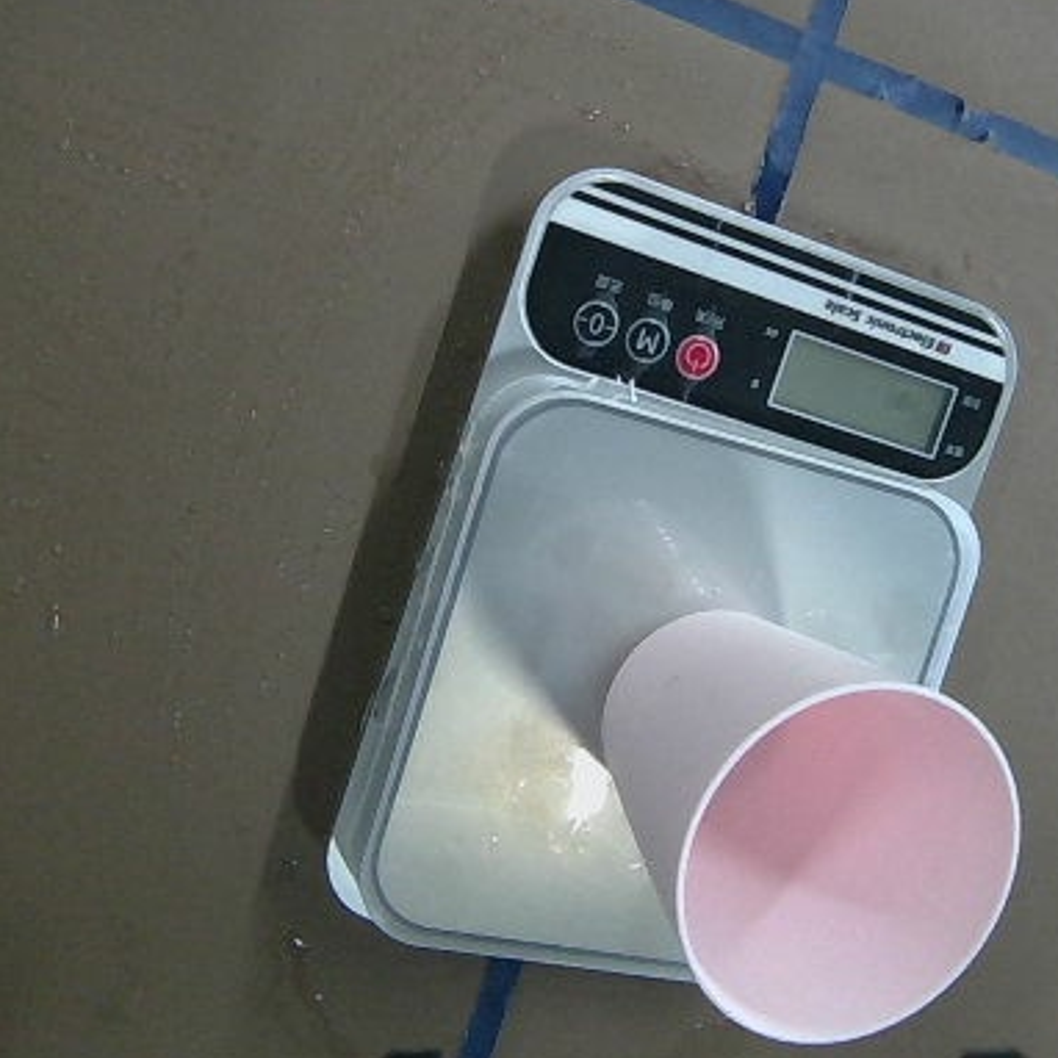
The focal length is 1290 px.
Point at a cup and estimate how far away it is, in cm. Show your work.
Pixel: (818, 804)
Endpoints: (742, 613), (912, 1013)
Apparent size = √((912 − 742)² + (1013 − 613)²) = 435 px
Actual size ≈ 9.7 cm
Depth = focal length × actual size ÷ apparent size = 1290 × 9.7 ÷ 435 = 28.8 cm
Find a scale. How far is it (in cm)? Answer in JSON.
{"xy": [732, 416], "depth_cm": 34.7}
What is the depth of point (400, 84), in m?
0.327
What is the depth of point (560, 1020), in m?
0.385
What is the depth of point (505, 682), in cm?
32.9
